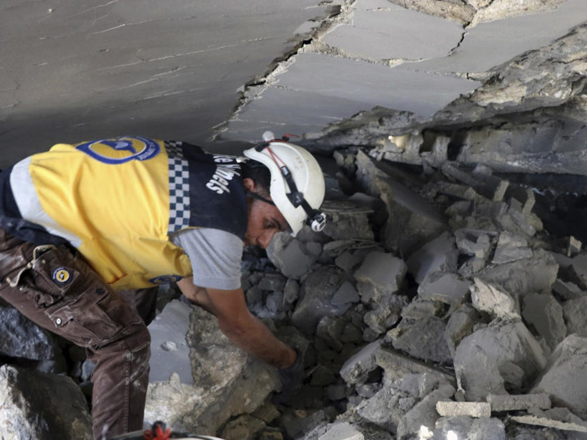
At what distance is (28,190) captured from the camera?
8.30 feet

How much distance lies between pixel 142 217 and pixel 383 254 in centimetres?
184

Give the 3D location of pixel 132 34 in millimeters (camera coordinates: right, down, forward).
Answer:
(-661, -764, 2519)

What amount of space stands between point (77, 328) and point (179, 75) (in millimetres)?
1303

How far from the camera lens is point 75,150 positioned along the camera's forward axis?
262 cm

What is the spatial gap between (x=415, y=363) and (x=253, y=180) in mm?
1249

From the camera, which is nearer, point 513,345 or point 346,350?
point 513,345

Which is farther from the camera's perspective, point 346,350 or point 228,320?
point 346,350

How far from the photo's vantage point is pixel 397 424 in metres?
2.67

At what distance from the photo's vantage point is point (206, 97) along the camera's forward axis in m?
3.47

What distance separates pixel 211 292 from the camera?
270 cm

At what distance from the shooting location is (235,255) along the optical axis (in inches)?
103

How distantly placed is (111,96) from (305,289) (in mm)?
1701

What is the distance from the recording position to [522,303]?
3.40 m

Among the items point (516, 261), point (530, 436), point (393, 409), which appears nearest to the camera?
point (530, 436)

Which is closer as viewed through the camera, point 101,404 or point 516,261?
point 101,404

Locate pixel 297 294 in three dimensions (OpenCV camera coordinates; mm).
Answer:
(27, 487, 3987)

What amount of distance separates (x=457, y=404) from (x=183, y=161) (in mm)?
1520

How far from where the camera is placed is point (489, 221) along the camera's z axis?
4123 mm

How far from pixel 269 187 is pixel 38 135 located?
141cm

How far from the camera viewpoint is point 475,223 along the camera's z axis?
4136 mm

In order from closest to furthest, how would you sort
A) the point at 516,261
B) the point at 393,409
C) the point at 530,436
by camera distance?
1. the point at 530,436
2. the point at 393,409
3. the point at 516,261

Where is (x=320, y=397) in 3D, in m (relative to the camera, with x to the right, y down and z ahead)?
(0.15, 1.00, 3.45)
